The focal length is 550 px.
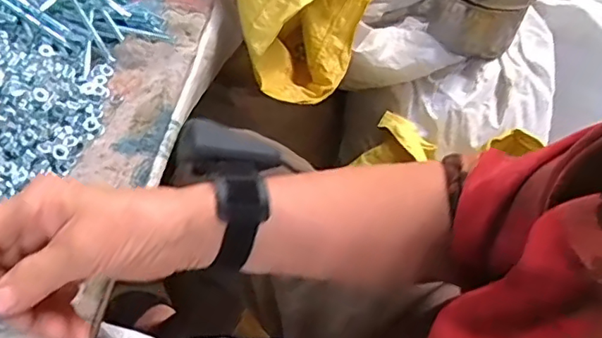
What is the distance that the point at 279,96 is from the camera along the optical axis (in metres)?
0.69

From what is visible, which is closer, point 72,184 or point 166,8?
point 72,184

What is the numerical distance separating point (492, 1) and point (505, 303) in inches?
24.12

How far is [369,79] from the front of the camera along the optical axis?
79.1 centimetres

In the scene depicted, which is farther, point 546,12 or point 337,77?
point 546,12

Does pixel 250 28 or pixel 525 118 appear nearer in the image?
pixel 250 28

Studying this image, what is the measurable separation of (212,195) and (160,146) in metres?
0.17

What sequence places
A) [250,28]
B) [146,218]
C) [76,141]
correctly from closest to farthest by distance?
[146,218]
[76,141]
[250,28]

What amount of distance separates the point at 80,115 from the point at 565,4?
0.86 metres

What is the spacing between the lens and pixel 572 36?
100.4 cm

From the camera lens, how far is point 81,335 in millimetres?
321

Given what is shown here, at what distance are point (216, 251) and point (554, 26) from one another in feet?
2.88

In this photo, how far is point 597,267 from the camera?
0.26m

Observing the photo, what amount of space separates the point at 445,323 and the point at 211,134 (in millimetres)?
189

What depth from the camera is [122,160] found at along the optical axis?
1.554ft

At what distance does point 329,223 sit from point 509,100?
58.1 centimetres

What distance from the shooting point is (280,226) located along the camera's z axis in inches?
14.00

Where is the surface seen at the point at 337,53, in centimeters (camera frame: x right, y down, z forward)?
(4.8, -15.8, 74.6)

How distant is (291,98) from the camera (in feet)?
2.28

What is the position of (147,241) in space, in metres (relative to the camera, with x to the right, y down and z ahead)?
(-0.089, 0.042, 0.313)

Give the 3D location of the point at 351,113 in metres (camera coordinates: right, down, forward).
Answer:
(0.078, -0.089, 0.881)

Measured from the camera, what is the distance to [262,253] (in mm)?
364

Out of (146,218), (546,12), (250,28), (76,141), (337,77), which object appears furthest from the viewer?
(546,12)
